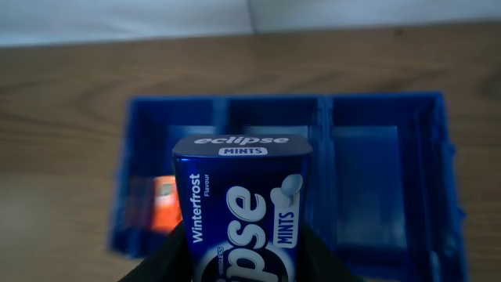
| the blue tray at 383,214 left/right of gripper | Right. |
| gripper advance to level with the blue tray at 383,214 | 13.9 centimetres. |
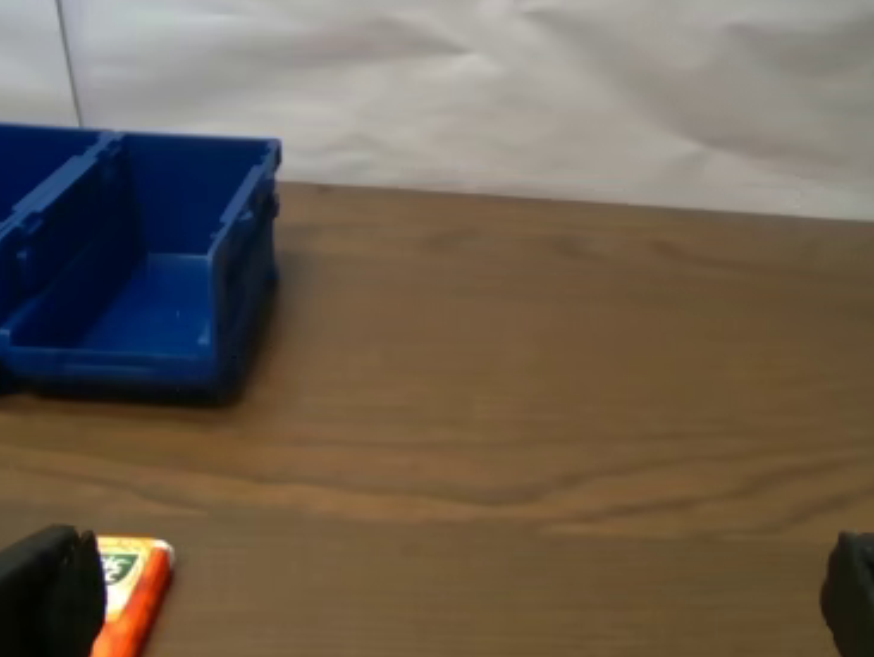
| the orange box at 137,555 left/right of gripper | Left. |
| gripper advance to level with the orange box at 137,555 | 12.7 centimetres. |
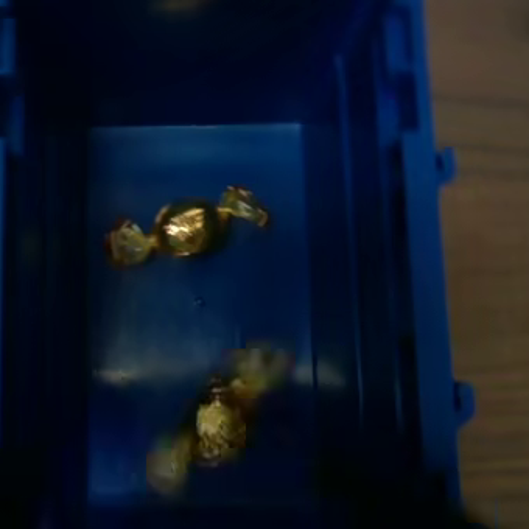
| gripper advance to level with the gold-wrapped candy at 190,220 | 9.3 centimetres. |
